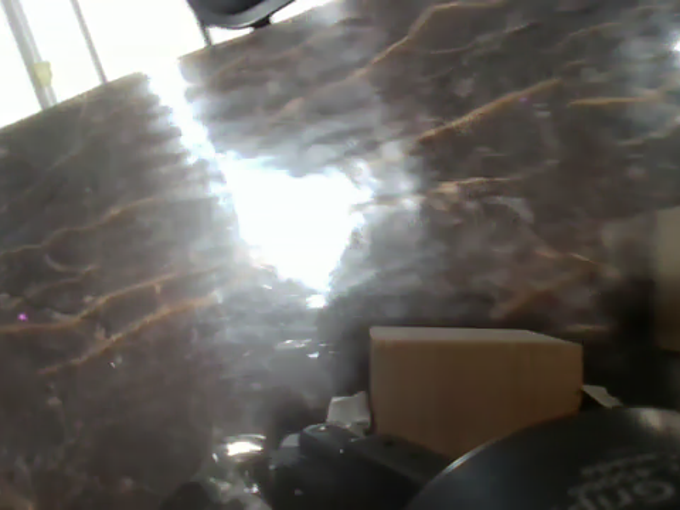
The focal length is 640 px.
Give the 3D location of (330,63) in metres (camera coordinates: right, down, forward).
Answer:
(-0.005, -0.098, 0.329)

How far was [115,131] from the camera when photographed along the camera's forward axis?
0.326 m

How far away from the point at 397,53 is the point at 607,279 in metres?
0.158

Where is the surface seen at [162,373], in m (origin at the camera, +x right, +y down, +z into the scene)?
(-0.089, 0.059, 0.324)

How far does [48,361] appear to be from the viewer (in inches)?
12.71

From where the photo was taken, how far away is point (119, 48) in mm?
329

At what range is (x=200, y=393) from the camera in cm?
32.4

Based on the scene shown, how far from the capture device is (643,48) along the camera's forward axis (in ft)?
1.086

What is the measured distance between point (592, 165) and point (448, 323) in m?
0.111

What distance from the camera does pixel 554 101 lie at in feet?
1.082

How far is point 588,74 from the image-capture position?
33.0 centimetres

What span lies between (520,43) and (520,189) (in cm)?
7.5

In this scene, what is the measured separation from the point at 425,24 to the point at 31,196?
217 mm

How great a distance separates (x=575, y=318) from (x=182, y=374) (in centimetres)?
20.2

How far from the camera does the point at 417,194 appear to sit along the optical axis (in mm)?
328

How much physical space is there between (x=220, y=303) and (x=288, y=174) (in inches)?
2.91

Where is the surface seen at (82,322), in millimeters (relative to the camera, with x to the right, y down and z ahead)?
(-128, 34, 324)

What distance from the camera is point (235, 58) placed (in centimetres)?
32.8
